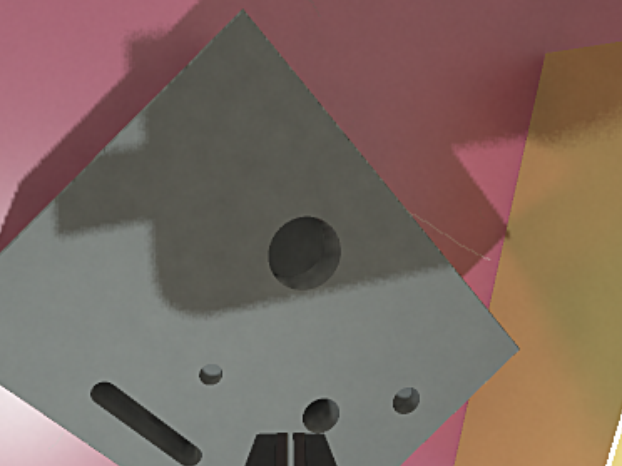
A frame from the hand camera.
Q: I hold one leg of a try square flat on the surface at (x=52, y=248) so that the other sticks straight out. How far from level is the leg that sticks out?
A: 90 degrees
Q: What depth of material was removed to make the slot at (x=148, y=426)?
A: 1.2 cm
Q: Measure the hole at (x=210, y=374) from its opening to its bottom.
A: 0.3 cm
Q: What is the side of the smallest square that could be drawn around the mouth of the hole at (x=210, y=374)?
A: 0.6 cm
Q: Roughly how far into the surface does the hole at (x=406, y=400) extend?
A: 0.6 cm
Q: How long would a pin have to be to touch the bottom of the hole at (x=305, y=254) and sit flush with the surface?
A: 1.4 cm
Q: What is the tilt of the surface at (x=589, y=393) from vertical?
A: 0 degrees
